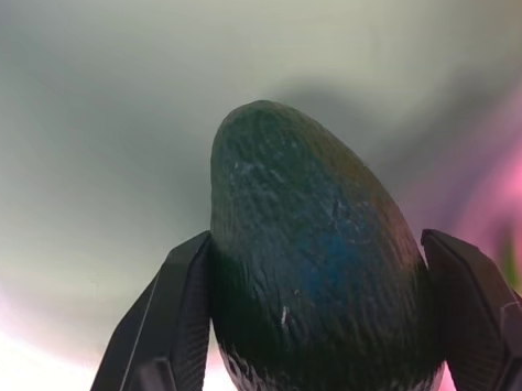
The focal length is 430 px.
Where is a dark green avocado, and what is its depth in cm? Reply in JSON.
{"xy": [326, 313], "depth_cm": 8.7}
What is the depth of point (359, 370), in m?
0.09
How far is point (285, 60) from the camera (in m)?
0.15
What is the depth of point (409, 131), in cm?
16.9
